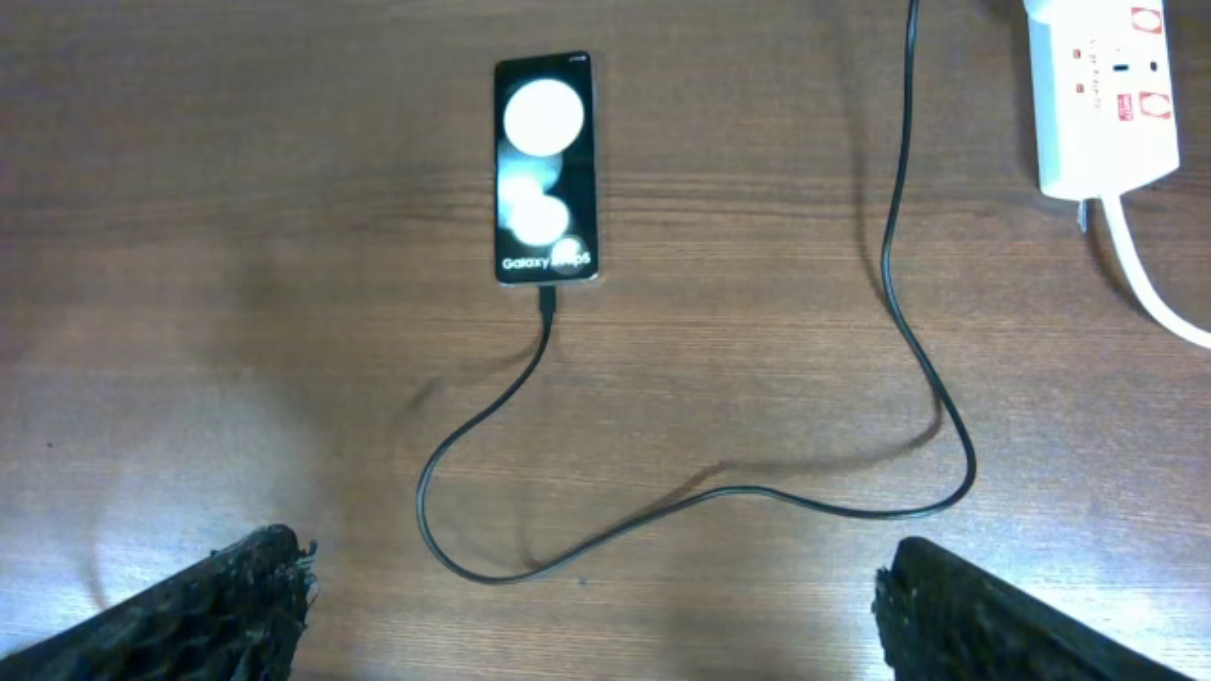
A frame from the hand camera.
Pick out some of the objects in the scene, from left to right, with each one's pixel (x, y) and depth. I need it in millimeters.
1. black smartphone: [545, 231]; 417 mm
2. white power strip: [1105, 112]; 357 mm

